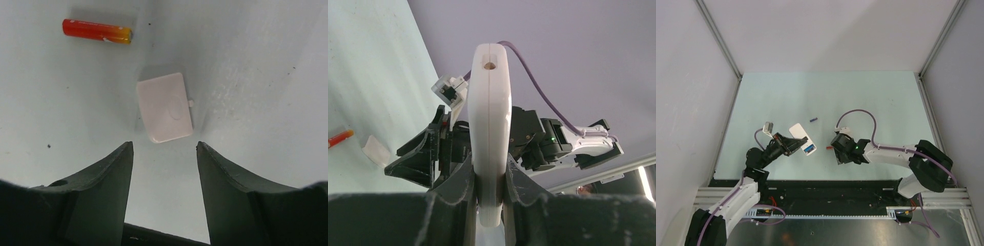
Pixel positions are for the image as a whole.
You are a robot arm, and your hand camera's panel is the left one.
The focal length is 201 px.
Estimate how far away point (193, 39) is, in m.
0.134
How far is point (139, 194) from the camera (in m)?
0.183
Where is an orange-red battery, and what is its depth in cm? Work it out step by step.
Pixel: (97, 31)
Endpoints: (62, 26), (132, 36)
Apparent span = √((132 - 62)² + (36 - 26)²) = 71 px
Real span ≈ 4.4 cm
Depth = focal length · real span / apparent span = 201 · 4.4 / 71 = 12.5 cm
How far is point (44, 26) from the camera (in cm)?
13.5
